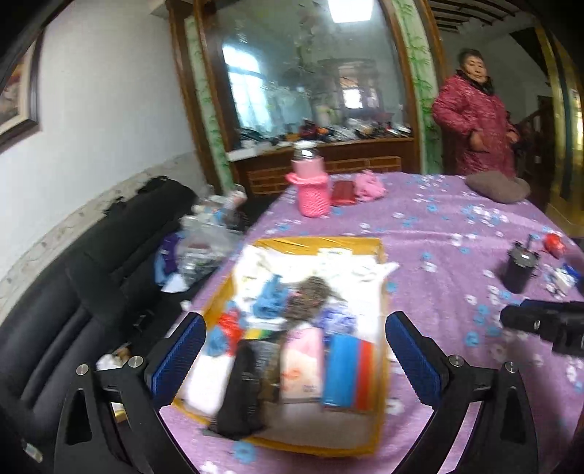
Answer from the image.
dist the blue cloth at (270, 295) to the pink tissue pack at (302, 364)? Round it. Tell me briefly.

It comes to 0.12 metres.

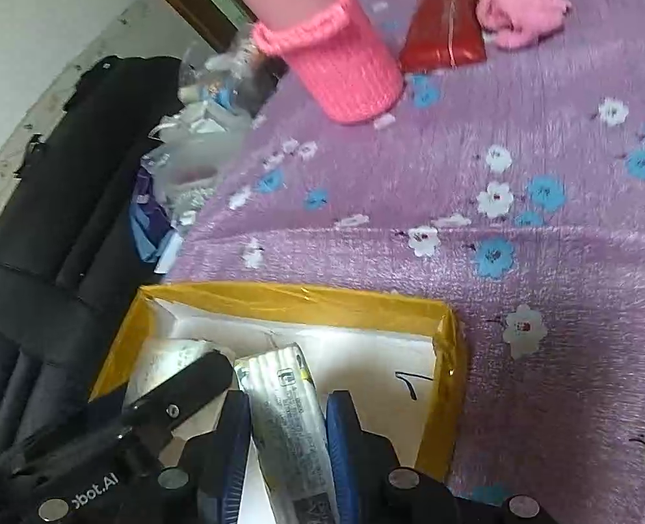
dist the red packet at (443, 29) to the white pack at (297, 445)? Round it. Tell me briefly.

It comes to 0.34 metres.

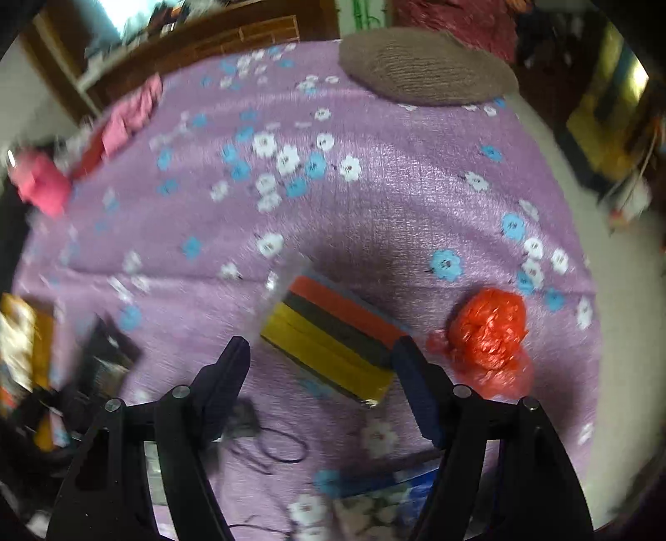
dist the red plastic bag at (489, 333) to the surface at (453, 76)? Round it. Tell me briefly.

It comes to 0.28 metres.

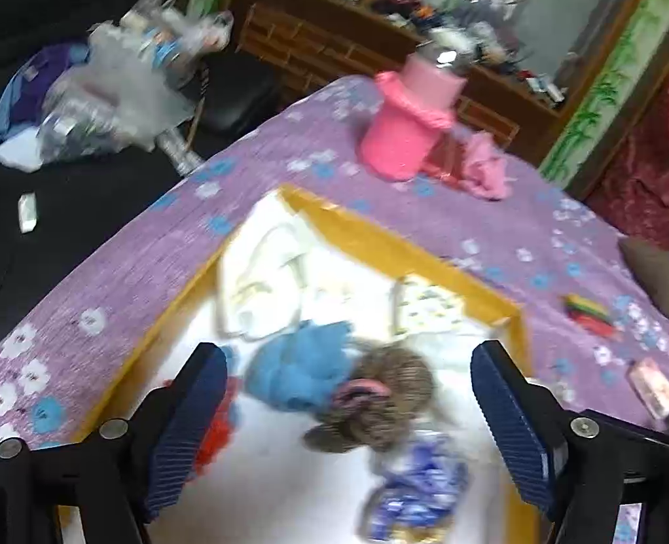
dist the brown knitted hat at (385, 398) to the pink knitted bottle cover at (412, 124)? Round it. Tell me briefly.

It comes to 0.31 metres.

